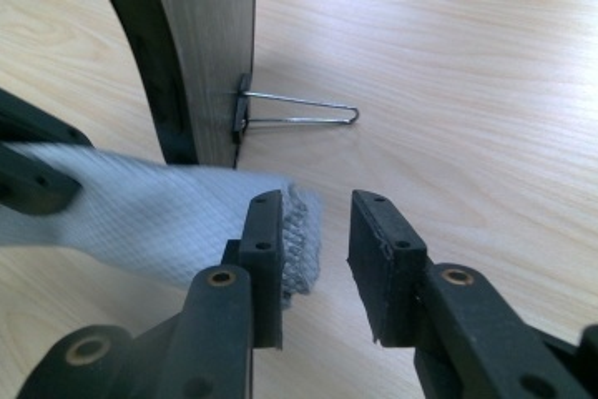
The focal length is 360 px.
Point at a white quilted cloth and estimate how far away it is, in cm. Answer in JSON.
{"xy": [151, 218], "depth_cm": 11.8}
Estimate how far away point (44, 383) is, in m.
0.047
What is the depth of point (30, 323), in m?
0.185
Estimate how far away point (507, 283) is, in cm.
16.4
